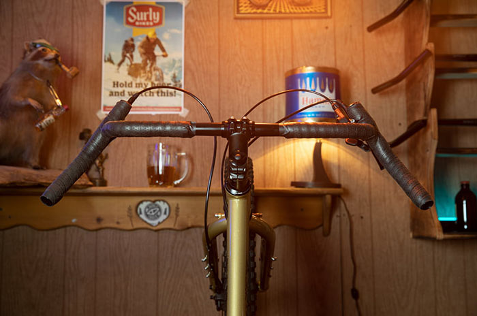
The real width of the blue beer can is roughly 17.6 cm.
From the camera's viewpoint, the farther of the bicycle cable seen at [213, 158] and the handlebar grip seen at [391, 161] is the bicycle cable.
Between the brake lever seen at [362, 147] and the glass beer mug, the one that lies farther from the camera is the glass beer mug.
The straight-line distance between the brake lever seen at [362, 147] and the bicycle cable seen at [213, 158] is 27.5 cm.
